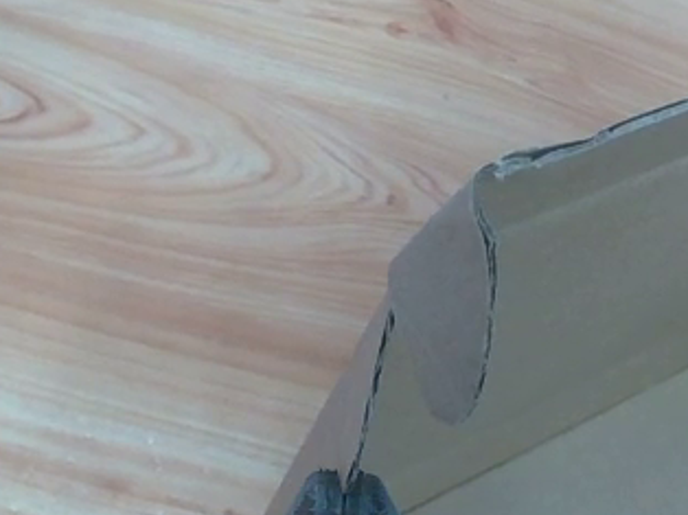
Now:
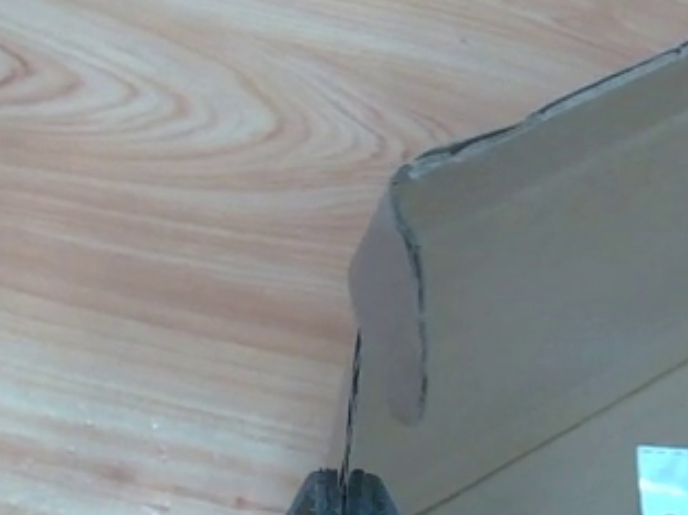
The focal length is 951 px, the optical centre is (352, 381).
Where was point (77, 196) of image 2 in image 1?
[84, 225]
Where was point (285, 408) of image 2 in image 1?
[273, 428]
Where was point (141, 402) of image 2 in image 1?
[138, 417]
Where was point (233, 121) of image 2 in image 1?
[231, 162]
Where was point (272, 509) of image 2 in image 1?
out of view
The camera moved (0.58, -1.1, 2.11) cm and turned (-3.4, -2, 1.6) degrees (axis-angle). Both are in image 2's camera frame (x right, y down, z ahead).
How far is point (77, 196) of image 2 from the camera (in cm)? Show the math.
Same point in image 1: (84, 225)
Lens distortion: small
Corrected for the turn = (84, 225) rotated by (3.4, 2, -1.6) degrees = (112, 175)
Disparity in x = 112 - 77 = 35 px
Pixels from centre = 112 - 352 = -240 px
Depth = (focal length * move right - pixels from centre * move ahead) / disparity = (951 * 0.58 - (-240) * 2.11) / 35 = (551.58 - (-506.4)) / 35 = 1057.98 / 35 = 30.2 cm
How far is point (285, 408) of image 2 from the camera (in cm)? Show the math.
Same point in image 1: (273, 428)
Lens distortion: small
Corrected for the turn = (273, 428) rotated by (3.4, 2, -1.6) degrees = (307, 373)
Disparity in y = 373 - 408 = -35 px
Pixels from centre = 373 - 381 = -8 px
Depth = (focal length * move down - pixels from centre * move ahead) / disparity = (951 * (-1.1) - (-8) * 2.11) / (-35) = (-1046.1 - (-16.88)) / (-35) = -1029.22 / (-35) = 29.4 cm
